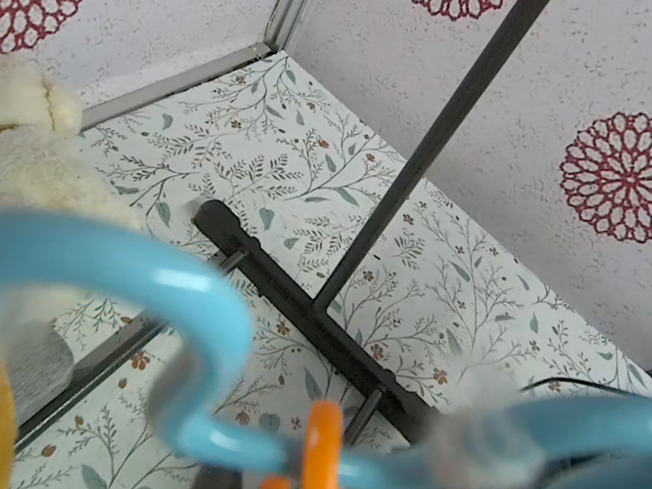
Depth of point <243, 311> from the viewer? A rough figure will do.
0.07 meters
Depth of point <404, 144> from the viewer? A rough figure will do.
0.93 meters
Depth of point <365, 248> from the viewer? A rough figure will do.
0.52 meters
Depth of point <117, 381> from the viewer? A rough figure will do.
0.50 meters
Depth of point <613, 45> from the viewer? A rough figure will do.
0.70 meters
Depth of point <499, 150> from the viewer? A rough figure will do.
0.85 meters
